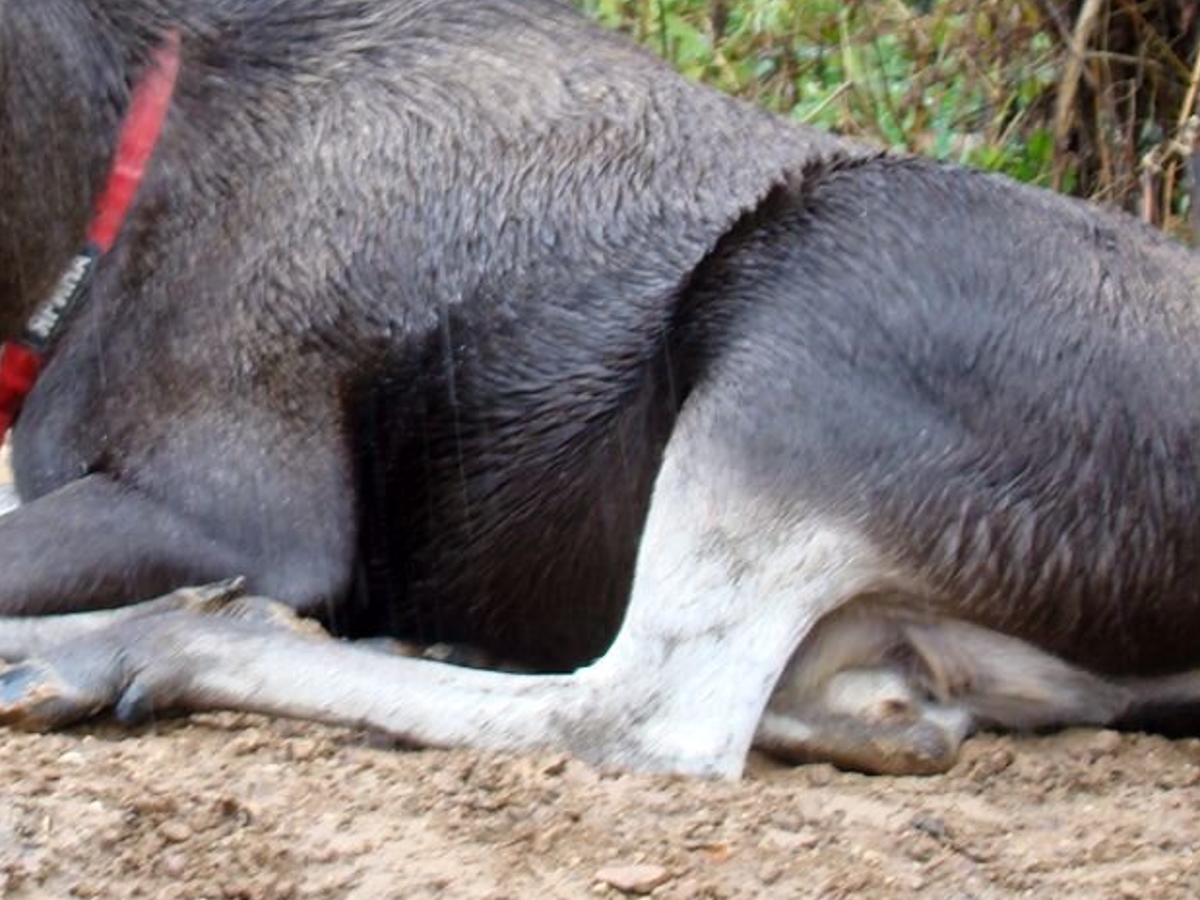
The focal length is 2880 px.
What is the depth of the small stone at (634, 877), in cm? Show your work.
Edge pixels: (594, 877), (674, 877)
Real size ≈ 10.8 cm
Size in pixels = 674 − 594 = 80 px
Distance = focal length × real size / size in pixels = 2880 × 10.8 / 80 = 388.8 cm
